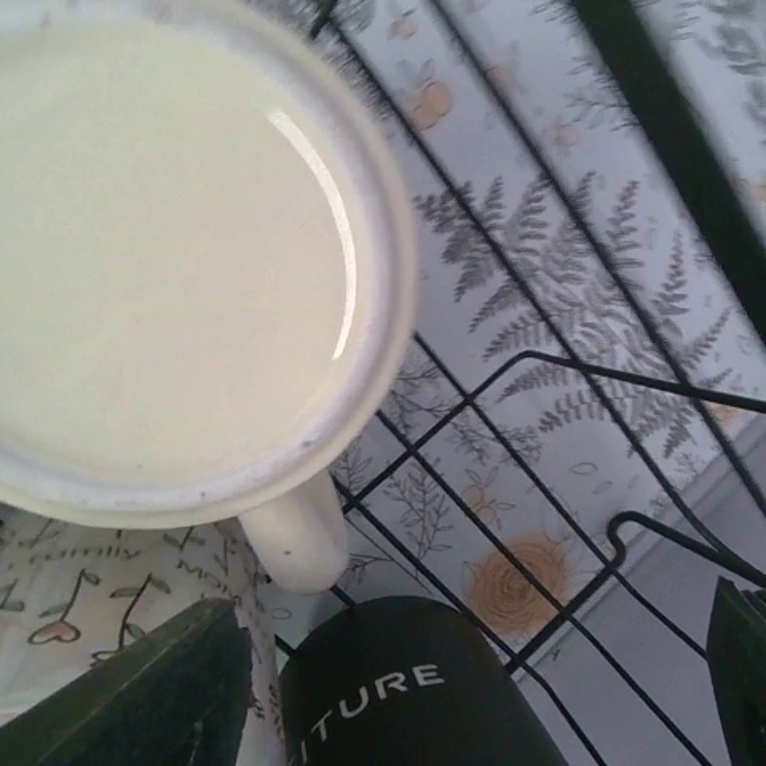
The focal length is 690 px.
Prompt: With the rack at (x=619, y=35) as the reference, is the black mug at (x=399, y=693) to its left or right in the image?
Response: left

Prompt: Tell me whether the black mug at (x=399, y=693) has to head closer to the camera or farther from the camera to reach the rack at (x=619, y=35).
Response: closer

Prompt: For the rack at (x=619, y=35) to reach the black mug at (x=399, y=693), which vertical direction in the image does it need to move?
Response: down

